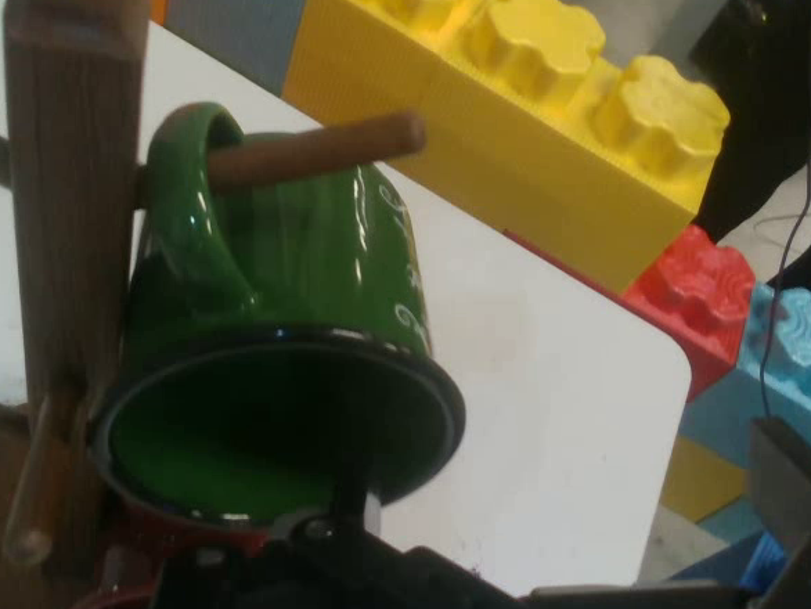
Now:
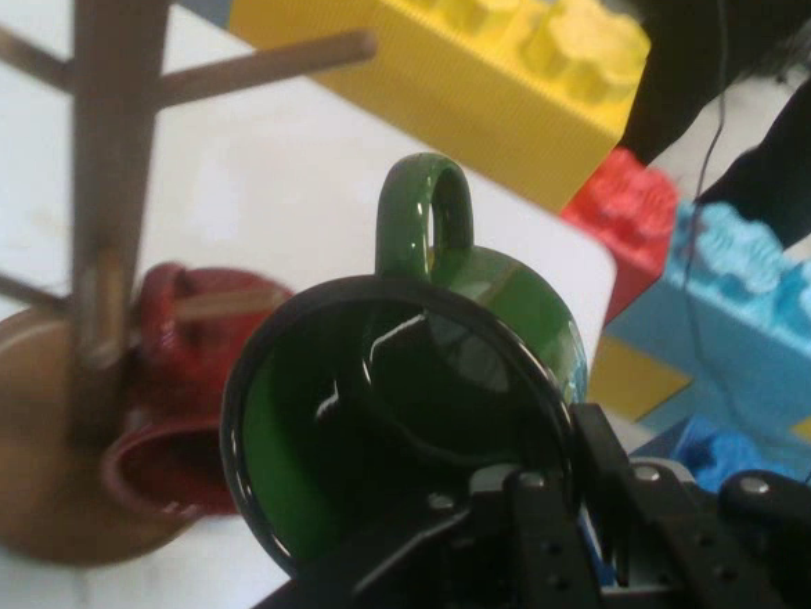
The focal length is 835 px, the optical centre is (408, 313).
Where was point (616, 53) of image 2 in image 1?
[693, 123]
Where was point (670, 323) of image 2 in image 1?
[742, 416]
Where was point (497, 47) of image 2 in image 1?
[564, 115]
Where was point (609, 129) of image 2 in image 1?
[683, 205]
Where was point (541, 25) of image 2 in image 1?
[613, 92]
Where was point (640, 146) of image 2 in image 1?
[714, 222]
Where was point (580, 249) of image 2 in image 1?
[654, 347]
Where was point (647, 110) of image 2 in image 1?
[721, 184]
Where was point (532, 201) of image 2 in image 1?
[594, 278]
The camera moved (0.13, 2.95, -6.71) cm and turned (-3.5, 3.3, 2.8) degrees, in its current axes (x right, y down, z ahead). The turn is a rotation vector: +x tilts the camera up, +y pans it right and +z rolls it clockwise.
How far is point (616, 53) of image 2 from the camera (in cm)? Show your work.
In image 1: (693, 123)
Lens distortion: small
Corrected for the turn = (693, 123) rotated by (3.5, -3.3, -2.8) degrees = (634, 60)
Parallax in x = 634 - 616 = 18 px
Pixels from centre = 634 - 408 = 226 px
Depth = (focal length * move right - pixels from centre * move ahead) / parallax = (835 * 0.13 - 226 * (-6.71)) / 18 = (108.55 - (-1516.46)) / 18 = 1625.01 / 18 = 90.3 cm
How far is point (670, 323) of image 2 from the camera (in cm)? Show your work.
In image 1: (742, 416)
Lens distortion: small
Corrected for the turn = (742, 416) rotated by (3.5, -3.3, -2.8) degrees = (689, 348)
Parallax in y = 348 - 323 = 25 px
Pixels from centre = 348 - 313 = 35 px
Depth = (focal length * move down - pixels from centre * move ahead) / parallax = (835 * 2.95 - 35 * (-6.71)) / 25 = (2463.25 - (-234.85)) / 25 = 2698.1 / 25 = 107.9 cm
